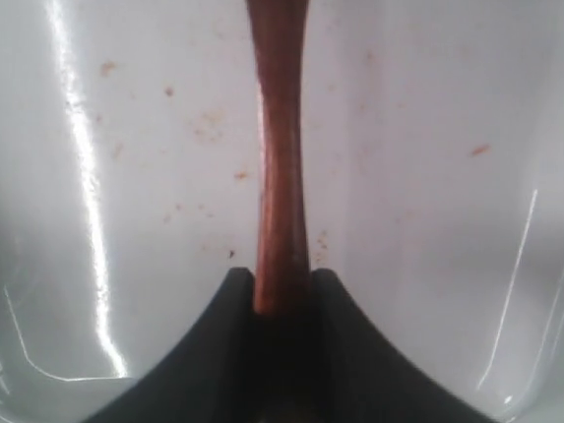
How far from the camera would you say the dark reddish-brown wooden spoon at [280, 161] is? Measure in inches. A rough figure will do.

4 in

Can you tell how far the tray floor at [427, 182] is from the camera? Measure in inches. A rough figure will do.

6 in

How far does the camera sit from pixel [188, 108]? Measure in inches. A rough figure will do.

5 in

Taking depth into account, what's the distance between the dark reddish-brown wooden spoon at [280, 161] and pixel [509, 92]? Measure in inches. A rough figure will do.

3 in

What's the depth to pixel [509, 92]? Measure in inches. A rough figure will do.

5 in

